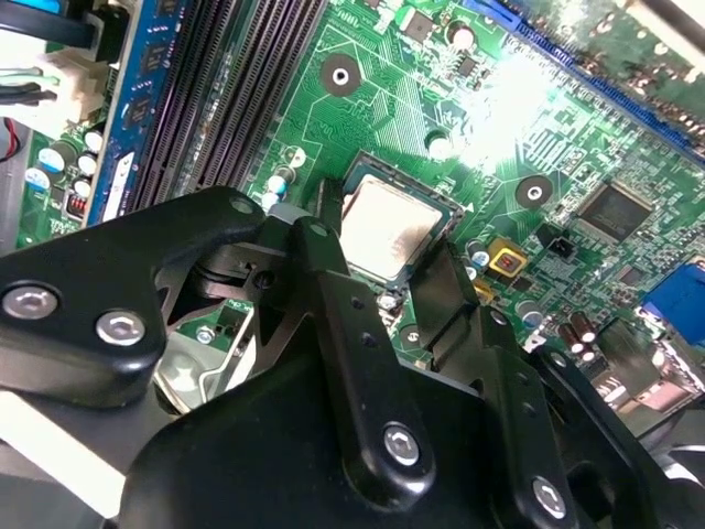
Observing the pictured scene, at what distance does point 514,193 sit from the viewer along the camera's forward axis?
0.491 feet

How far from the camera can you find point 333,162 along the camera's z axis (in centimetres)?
14.6

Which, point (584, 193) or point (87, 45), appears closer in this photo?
point (87, 45)

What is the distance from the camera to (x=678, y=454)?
13.2 centimetres

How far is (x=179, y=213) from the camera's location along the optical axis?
0.094 m

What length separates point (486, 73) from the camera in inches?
5.09

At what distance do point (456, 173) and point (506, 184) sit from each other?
18mm

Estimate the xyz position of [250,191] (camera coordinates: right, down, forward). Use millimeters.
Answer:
(-35, -25, 152)

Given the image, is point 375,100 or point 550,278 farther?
point 550,278

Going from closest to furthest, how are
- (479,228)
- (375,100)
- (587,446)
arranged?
(587,446)
(375,100)
(479,228)

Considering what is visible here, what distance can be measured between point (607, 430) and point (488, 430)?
0.040 m

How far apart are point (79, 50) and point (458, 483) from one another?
0.449 feet

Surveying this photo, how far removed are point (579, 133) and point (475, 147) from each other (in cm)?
3.3

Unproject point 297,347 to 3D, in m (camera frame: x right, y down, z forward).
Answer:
(-0.011, 0.018, 0.090)

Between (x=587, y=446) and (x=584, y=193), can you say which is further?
(x=584, y=193)

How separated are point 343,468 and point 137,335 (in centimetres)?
3.6

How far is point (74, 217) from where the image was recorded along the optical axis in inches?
5.91

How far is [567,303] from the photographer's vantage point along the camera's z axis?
0.174 metres

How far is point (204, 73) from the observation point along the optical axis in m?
0.128

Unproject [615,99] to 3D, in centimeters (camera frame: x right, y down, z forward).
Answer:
(7.6, -4.7, 12.4)

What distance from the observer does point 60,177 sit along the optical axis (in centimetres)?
14.2

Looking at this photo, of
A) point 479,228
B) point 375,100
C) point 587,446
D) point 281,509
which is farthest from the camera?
point 479,228

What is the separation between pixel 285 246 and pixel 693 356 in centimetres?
15.8
